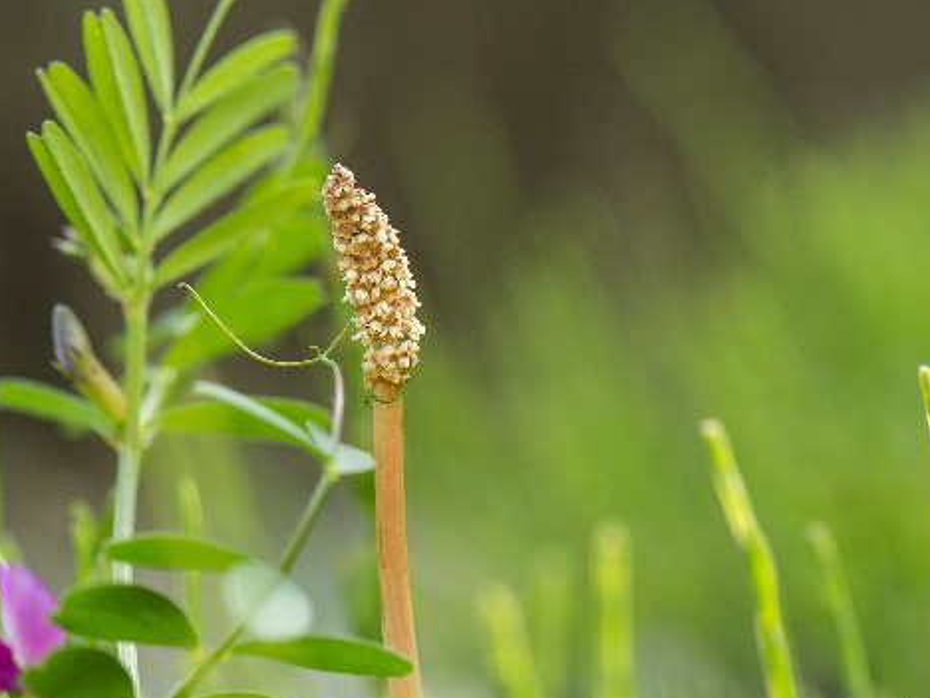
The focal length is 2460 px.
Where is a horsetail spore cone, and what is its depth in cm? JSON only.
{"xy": [374, 283], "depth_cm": 29.3}
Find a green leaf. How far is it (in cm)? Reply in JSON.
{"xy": [265, 426], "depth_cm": 33.1}
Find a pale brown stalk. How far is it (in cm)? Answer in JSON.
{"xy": [394, 549], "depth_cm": 28.9}
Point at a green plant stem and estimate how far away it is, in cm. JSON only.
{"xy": [132, 450], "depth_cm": 33.5}
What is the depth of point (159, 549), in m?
0.29
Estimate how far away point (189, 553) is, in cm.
29.5
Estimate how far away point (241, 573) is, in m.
0.29
